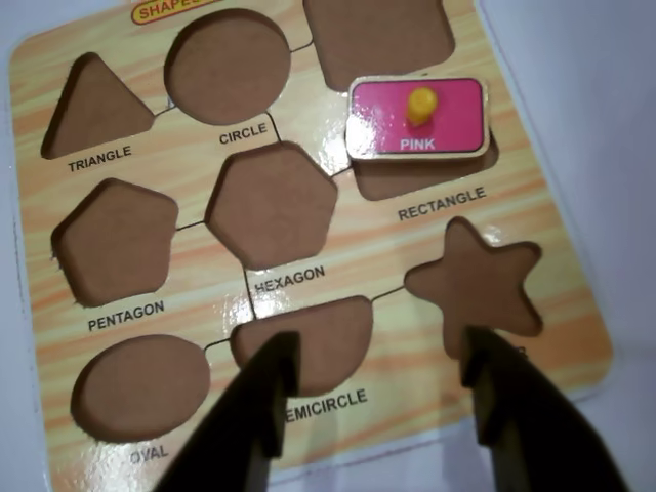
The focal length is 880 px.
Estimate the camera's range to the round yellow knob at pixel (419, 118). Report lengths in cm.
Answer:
Around 43.2 centimetres.
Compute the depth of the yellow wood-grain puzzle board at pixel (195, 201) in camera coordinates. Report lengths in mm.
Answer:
I'd estimate 458 millimetres.
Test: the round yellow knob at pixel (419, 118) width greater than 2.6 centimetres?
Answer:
no
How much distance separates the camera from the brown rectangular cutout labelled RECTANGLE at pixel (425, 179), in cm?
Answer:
The camera is 43.8 centimetres from the brown rectangular cutout labelled RECTANGLE at pixel (425, 179).
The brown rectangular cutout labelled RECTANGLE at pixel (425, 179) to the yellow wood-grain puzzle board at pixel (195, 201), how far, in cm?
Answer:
The distance is about 12.0 centimetres.
